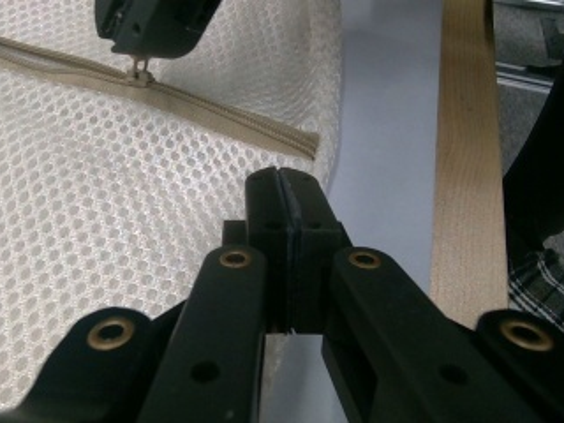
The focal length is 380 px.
| camera range to the zipper slider at (140,74) | 0.124 m |
| straight-line distance point (196,103) to the zipper slider at (140,74) | 0.021 m |
| far object point (527,268) vs point (46,25) | point (527,268) |
| the beige zipper tape at (231,115) camera depth | 0.123 m |
| depth order point (51,304) vs point (129,108) - farther | point (129,108) |
| point-to-point distance point (282,126)–the beige zipper tape at (231,115) | 0.017 m |
| point (282,126) depth value | 0.124 m |
